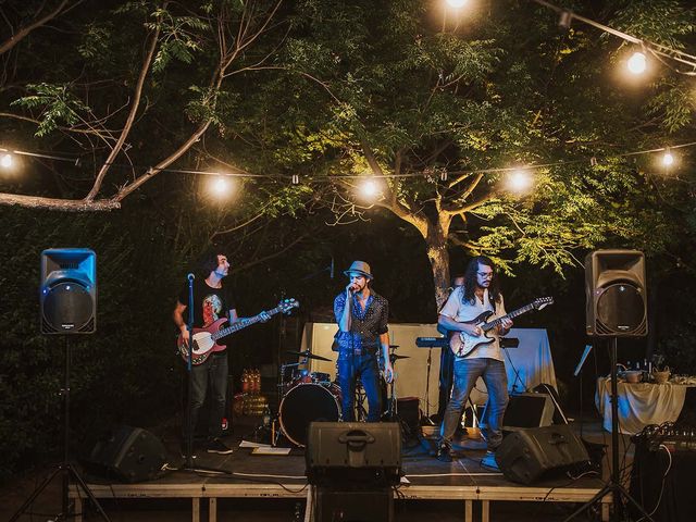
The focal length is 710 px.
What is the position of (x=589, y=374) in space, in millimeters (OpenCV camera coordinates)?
(5693, 2674, 16734)

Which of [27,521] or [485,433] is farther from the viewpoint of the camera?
[485,433]

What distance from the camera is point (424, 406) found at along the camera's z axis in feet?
35.3

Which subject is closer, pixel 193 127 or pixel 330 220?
pixel 193 127

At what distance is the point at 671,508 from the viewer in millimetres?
4996

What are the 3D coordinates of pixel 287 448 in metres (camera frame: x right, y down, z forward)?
(-0.62, 1.92, 7.27)

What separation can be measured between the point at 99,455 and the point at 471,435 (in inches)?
182

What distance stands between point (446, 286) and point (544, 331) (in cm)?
172

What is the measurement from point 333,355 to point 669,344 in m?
8.37

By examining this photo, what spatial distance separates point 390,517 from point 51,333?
2795 mm

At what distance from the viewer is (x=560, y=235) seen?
11.6m

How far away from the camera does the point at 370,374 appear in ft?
21.4

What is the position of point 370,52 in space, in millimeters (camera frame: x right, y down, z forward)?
(316, -2949, 10070)

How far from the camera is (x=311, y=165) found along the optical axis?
11.9 meters

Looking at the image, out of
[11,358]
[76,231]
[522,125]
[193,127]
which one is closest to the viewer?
[11,358]

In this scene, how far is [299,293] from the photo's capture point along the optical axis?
1656 cm

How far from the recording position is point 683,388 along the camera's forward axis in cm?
996

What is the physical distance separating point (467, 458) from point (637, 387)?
4.37 m

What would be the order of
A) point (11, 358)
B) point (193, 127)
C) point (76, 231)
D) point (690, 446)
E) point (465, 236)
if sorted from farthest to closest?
point (465, 236)
point (193, 127)
point (76, 231)
point (11, 358)
point (690, 446)

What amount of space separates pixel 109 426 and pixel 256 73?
5.37 m

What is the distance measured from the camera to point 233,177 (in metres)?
10.5

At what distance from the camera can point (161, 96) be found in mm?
9844

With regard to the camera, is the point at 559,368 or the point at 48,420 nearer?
the point at 48,420
